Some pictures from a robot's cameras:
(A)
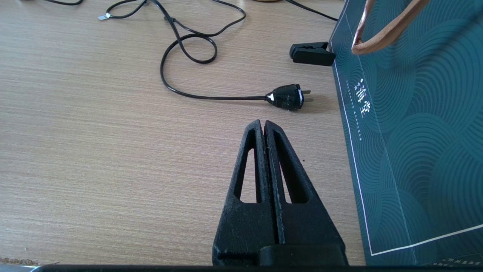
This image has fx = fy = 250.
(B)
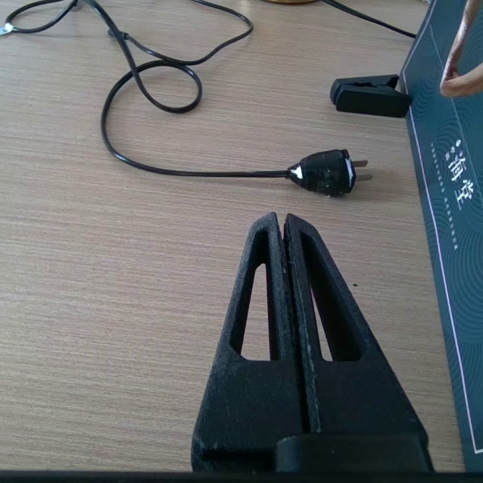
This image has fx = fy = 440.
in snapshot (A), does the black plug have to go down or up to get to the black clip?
up
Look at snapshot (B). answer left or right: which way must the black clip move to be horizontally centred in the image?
left
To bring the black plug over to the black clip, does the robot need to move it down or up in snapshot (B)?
up
